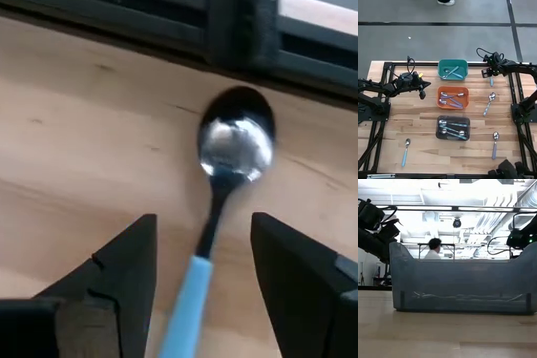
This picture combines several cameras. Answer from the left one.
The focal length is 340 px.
Q1. I need to center on the black frame rail at 357,71. Shift left or right?
A1. Right

Q2. I need to center on the blue-handled spoon at 231,149. Shift left or right?
A2. Right

Q3. How far is the blue-handled spoon at 231,149 from the tool's pointing line, up or down, in the wrist camera image (cm)?
A3. Up: 1.8 centimeters

Q4. From the tips of the fingers, how far forward along the approach axis is the blue-handled spoon at 231,149 (cm)?
A4. Approx. 2.8 centimeters

